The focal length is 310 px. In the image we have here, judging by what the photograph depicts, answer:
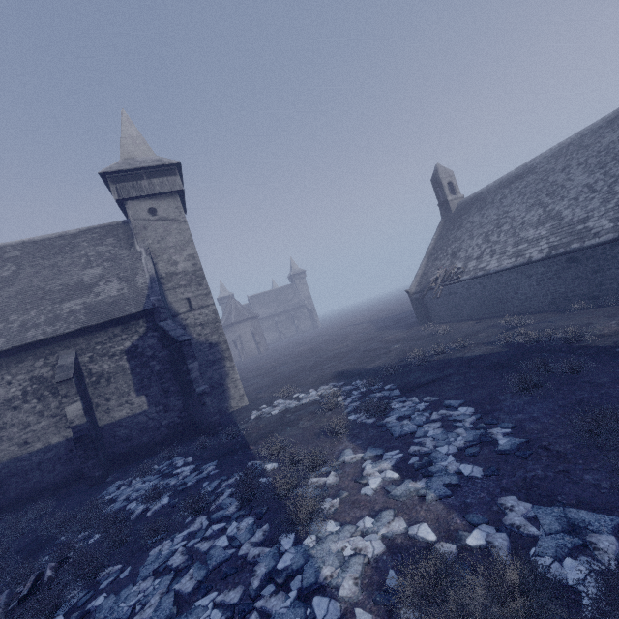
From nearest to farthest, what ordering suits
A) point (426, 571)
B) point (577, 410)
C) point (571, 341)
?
point (426, 571)
point (577, 410)
point (571, 341)

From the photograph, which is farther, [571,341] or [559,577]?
[571,341]

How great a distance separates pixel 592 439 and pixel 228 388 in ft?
54.9

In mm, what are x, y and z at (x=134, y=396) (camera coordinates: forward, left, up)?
(15172, 8558, -4243)

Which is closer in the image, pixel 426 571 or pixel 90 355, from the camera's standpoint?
pixel 426 571

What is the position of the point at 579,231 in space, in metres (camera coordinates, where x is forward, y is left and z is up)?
(14.95, -13.05, 3.76)

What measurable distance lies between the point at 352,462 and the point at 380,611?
12.9 feet

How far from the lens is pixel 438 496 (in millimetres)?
5711

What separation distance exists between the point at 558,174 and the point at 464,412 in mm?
17869

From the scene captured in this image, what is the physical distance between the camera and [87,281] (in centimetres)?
1638

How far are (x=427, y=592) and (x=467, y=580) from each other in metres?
0.52

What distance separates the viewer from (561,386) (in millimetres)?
8305

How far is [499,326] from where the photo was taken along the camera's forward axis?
56.0 ft

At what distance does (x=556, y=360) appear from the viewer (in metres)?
10.1

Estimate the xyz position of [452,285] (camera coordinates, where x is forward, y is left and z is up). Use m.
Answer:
(22.62, -10.43, 1.73)

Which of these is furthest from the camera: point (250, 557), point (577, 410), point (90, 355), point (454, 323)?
point (454, 323)

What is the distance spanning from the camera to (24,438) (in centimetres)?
1373

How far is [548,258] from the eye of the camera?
52.2 feet

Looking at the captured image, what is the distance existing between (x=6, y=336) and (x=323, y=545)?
1661cm

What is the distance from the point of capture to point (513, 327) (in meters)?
15.9

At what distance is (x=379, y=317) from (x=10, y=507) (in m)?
42.9

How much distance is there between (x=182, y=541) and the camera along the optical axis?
7.11 metres

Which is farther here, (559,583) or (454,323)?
(454,323)
